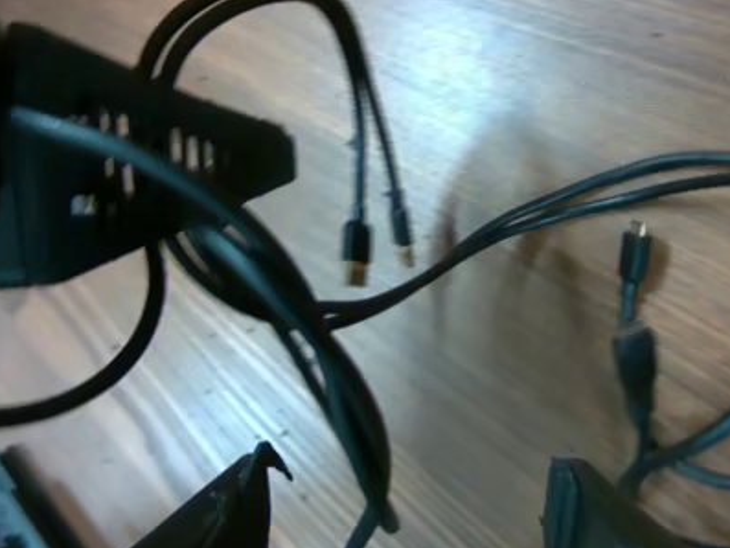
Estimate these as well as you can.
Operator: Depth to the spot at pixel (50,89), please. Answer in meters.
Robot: Somewhere near 0.156 meters.
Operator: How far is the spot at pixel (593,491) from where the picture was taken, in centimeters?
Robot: Depth: 7.7 centimeters.
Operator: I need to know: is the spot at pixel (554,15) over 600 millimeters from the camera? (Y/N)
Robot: N
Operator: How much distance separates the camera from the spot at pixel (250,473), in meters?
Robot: The camera is 0.086 meters from the spot at pixel (250,473).
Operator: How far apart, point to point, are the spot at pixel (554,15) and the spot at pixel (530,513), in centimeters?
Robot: I'd say 24.9 centimeters.
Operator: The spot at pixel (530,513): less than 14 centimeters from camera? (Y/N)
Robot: N
